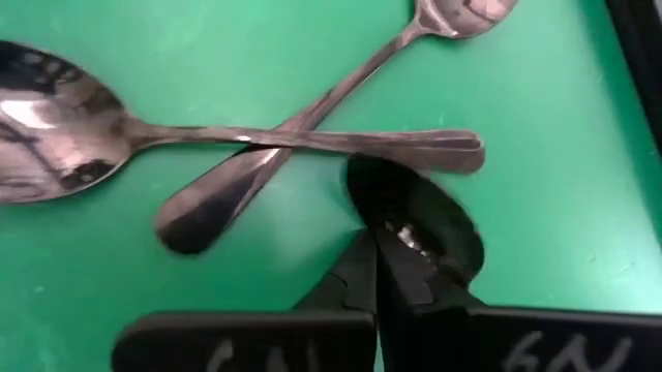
1. How would the gripper need to translate, in its own coordinates, for its tips to touch the spoon at (208, 205), in cm? Reply in plain English.
To get to the spoon at (208, 205): 4.7 cm left, 1.7 cm up and 0.7 cm back.
